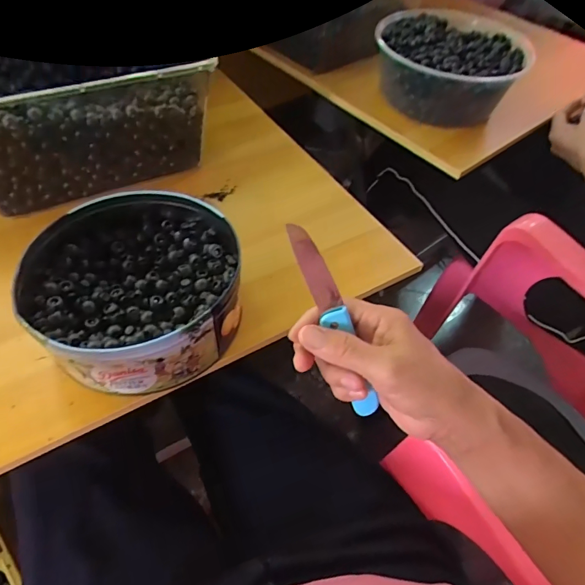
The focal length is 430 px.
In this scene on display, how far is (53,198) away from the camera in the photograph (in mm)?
506

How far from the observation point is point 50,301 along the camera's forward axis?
38.0 cm

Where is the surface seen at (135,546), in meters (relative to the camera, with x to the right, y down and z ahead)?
(-0.144, 0.233, 0.389)

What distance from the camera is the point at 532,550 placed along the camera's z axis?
0.317 metres

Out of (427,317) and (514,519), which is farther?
(427,317)

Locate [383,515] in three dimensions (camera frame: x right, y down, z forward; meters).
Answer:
(0.096, 0.236, 0.458)

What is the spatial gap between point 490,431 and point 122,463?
340mm

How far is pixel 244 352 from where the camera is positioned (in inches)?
17.02

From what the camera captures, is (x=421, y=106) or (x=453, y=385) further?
(x=421, y=106)

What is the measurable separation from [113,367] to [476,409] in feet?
0.888

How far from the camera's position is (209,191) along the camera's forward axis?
1.847 ft

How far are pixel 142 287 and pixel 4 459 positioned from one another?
0.181m

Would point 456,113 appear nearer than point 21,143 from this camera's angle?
No

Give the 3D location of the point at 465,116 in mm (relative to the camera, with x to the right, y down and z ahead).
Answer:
(270, -276, 695)

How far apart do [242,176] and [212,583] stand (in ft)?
1.501

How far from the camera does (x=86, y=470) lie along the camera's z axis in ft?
1.390

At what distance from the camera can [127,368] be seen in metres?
0.345

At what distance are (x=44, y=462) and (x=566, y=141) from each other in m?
0.852

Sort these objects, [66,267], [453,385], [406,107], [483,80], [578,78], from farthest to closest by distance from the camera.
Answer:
[578,78]
[406,107]
[483,80]
[66,267]
[453,385]

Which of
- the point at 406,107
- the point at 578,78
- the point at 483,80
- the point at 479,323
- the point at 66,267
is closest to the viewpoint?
the point at 66,267

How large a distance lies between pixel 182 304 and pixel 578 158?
654 millimetres

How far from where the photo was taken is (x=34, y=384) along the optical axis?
380mm

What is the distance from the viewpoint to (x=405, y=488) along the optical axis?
49.0cm
